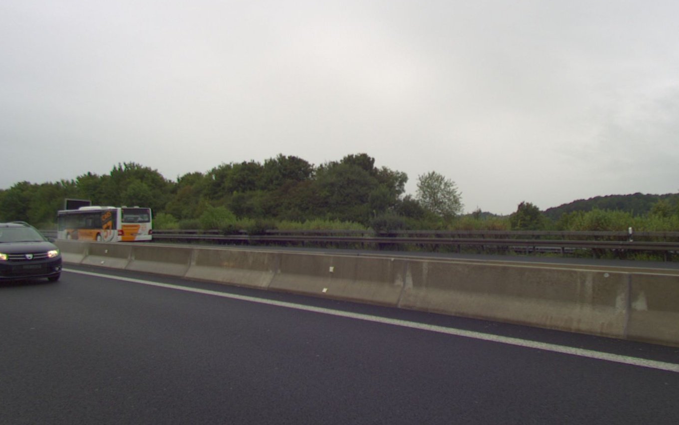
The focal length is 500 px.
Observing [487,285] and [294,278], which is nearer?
[487,285]

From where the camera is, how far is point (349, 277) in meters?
9.36

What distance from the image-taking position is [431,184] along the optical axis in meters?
75.7

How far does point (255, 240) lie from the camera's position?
36.6m

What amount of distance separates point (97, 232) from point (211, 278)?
3009 centimetres

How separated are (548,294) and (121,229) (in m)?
34.1

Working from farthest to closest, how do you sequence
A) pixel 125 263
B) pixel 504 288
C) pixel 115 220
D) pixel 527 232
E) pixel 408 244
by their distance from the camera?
pixel 115 220, pixel 408 244, pixel 527 232, pixel 125 263, pixel 504 288

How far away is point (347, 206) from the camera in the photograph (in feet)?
217

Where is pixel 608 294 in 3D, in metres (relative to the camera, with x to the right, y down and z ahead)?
(3.46, 1.02, 6.23)

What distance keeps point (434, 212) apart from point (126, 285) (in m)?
67.3

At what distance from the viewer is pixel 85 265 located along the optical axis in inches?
693

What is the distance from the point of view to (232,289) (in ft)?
37.2

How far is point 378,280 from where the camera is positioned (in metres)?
8.84

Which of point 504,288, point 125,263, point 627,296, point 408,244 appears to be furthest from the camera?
point 408,244

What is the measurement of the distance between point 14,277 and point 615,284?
1391 cm

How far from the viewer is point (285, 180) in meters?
77.5

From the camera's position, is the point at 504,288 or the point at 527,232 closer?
the point at 504,288

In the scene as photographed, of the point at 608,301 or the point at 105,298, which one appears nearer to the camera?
the point at 608,301

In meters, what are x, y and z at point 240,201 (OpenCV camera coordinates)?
(-14.09, -1.51, 72.37)

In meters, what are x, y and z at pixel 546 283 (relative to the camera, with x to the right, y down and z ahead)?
(2.89, 0.95, 6.81)

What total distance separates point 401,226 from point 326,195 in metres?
38.0

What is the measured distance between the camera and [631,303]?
19.8ft

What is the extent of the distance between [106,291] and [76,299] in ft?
3.88
